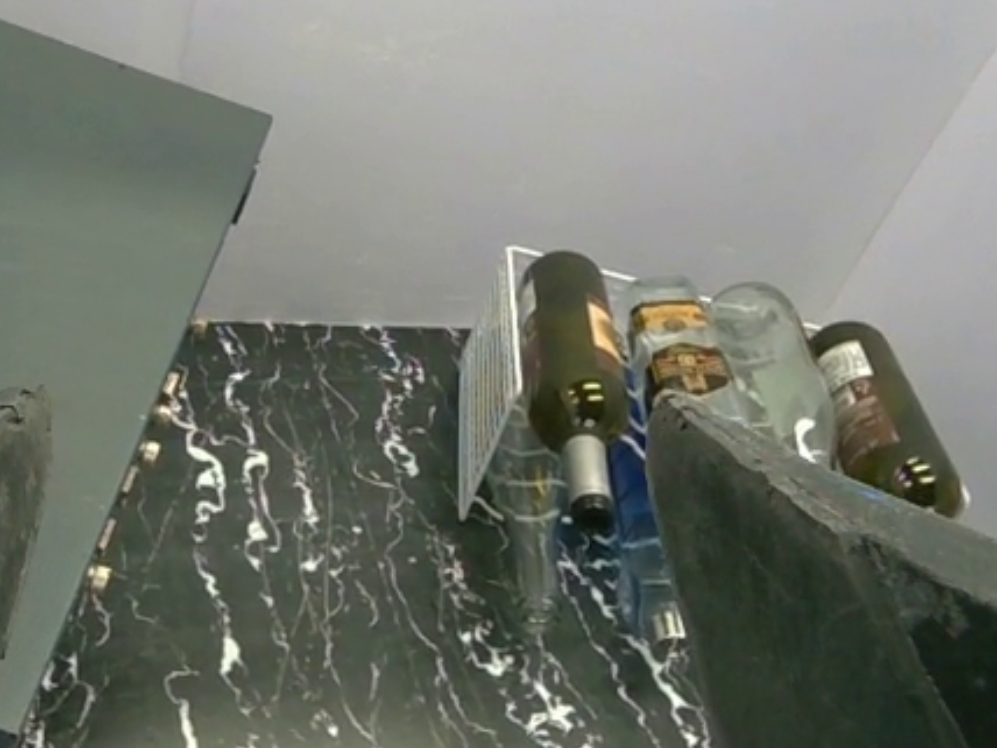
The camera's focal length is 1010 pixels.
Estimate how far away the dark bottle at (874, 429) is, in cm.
79.7
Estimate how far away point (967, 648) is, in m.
0.073
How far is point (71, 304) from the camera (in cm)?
44.3
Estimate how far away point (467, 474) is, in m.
0.837
